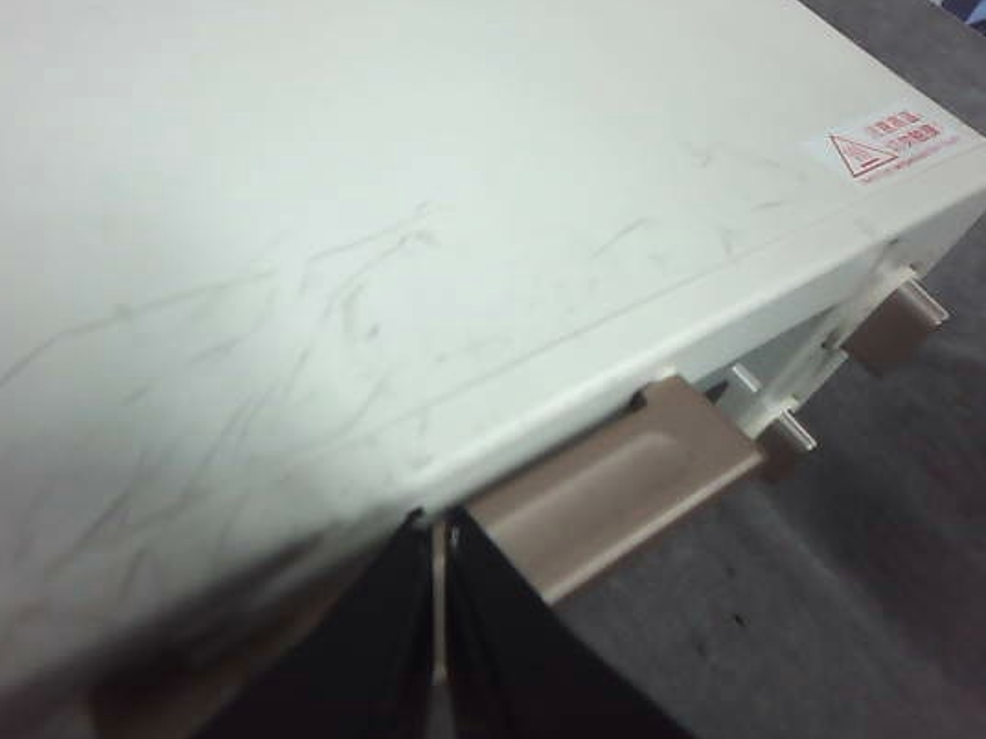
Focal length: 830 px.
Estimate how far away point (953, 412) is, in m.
0.469
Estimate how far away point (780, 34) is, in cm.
26.9
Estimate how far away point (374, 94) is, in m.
0.212
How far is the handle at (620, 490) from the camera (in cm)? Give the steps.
Actual size ≈ 2.3 cm
Edges: (584, 437), (650, 535)
Apparent size = sqrt((650 - 584)^2 + (535 - 437)^2) = 118 px
Distance from the camera = focal length * actual size / apparent size = 830 * 2.3 / 118 = 16.2 cm
